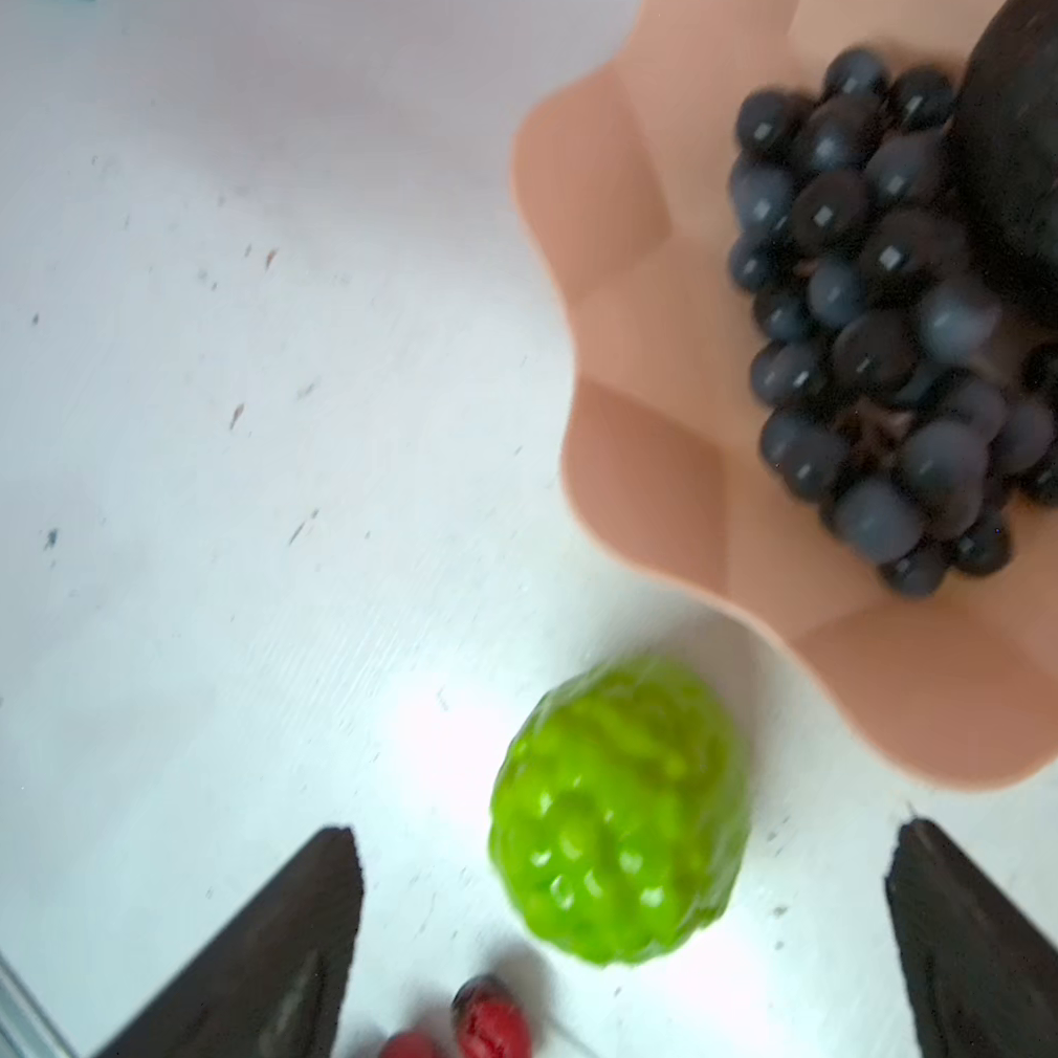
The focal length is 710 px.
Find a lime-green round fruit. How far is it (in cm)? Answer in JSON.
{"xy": [620, 796], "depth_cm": 17.0}
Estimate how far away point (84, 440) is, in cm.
31.7
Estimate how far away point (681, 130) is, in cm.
21.5
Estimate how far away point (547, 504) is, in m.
0.26
